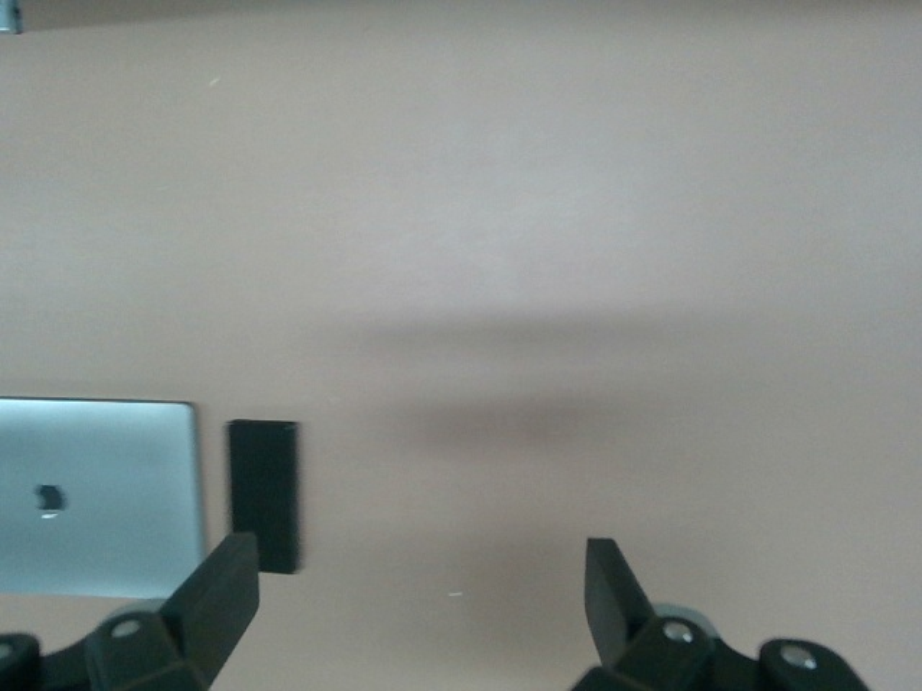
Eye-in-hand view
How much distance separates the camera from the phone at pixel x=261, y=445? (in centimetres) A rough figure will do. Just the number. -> 55
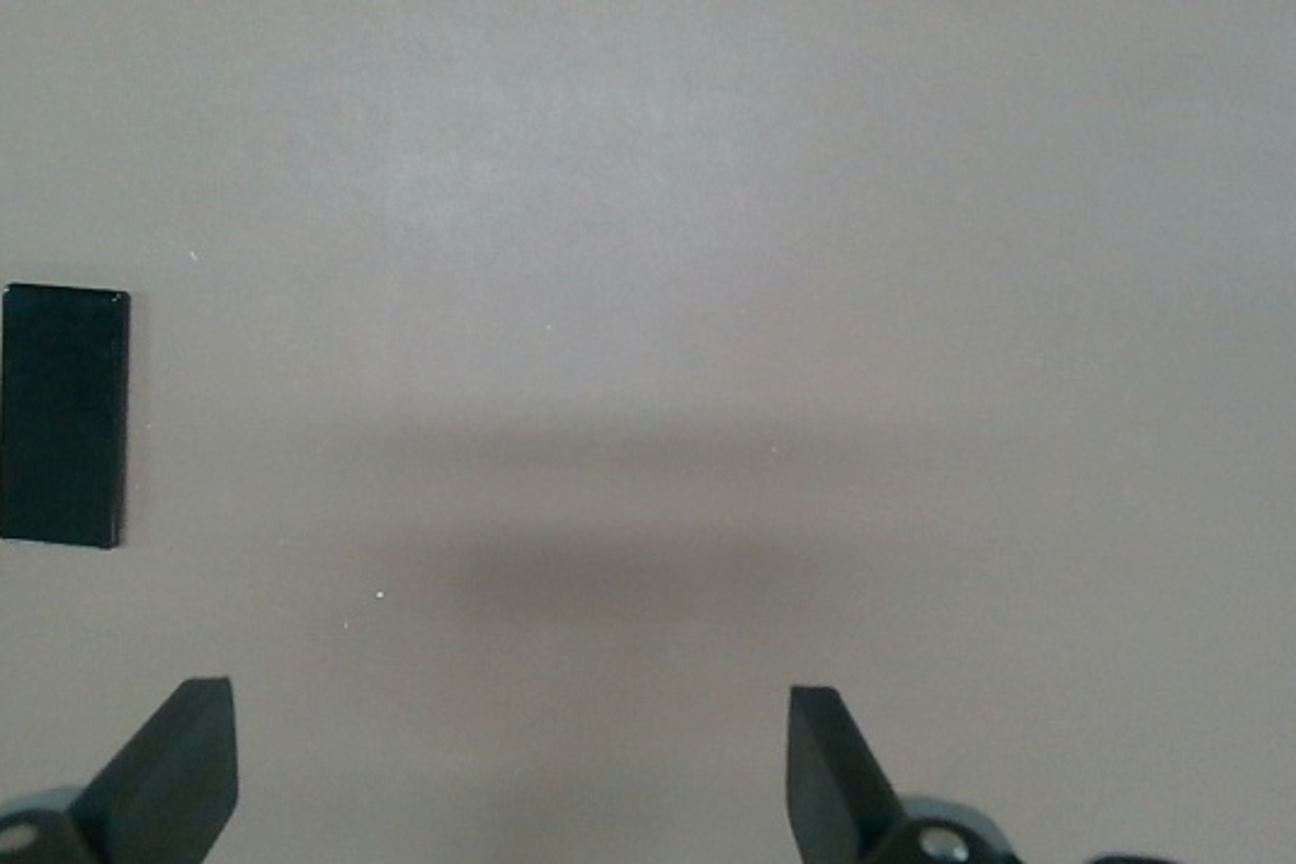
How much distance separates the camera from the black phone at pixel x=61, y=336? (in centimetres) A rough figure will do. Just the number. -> 55
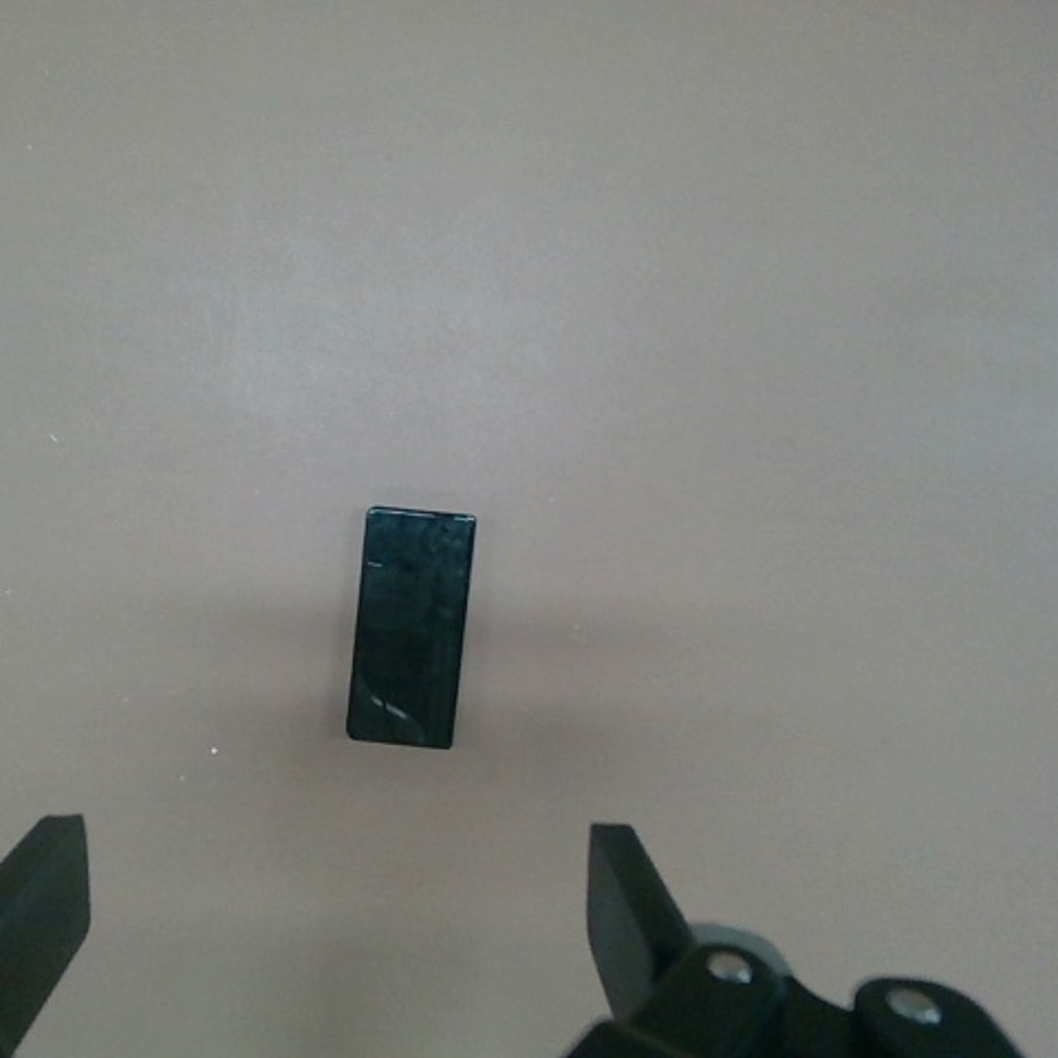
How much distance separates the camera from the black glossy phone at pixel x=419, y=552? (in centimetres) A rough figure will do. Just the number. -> 55
